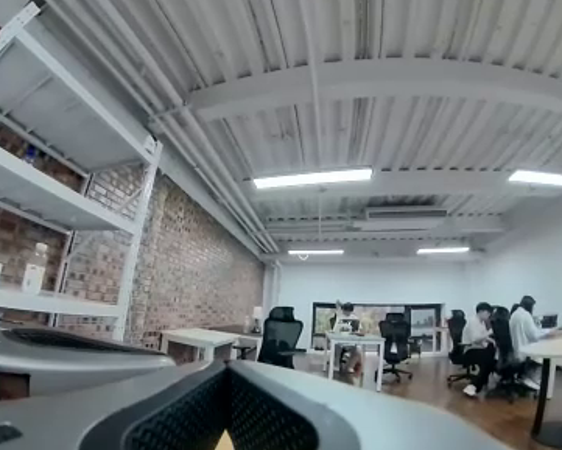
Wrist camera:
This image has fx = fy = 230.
Looking at the spot at pixel (408, 298) and the spot at pixel (413, 212), what sits nearer the lens is the spot at pixel (413, 212).
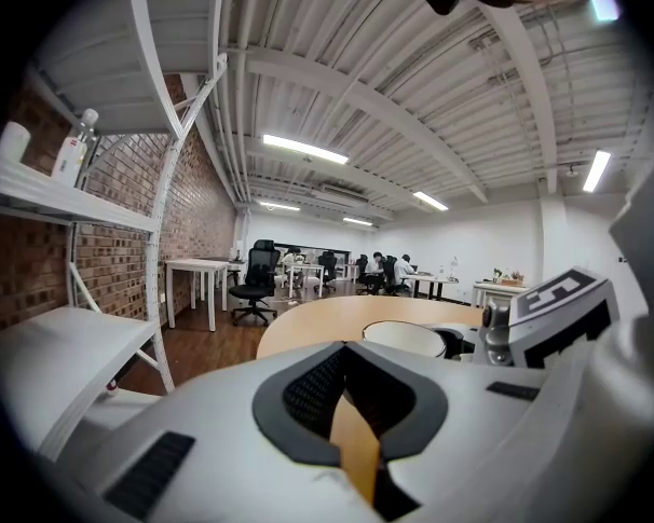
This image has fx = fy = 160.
Looking at the spot at pixel (484, 241) and the spot at pixel (445, 248), what sits nearer the lens is the spot at pixel (484, 241).
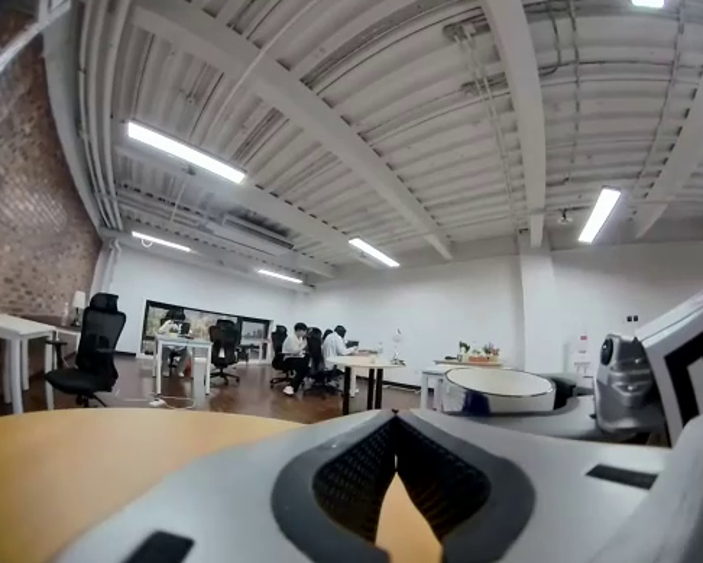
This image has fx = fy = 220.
Looking at the spot at pixel (352, 210) and the spot at pixel (391, 172), what sits nearer the lens is the spot at pixel (391, 172).
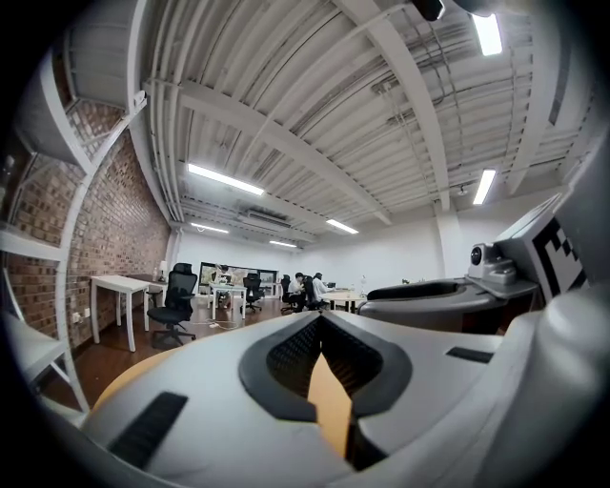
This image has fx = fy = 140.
Looking at the spot at pixel (279, 167) and the spot at pixel (256, 136), what sits nearer the lens is the spot at pixel (256, 136).
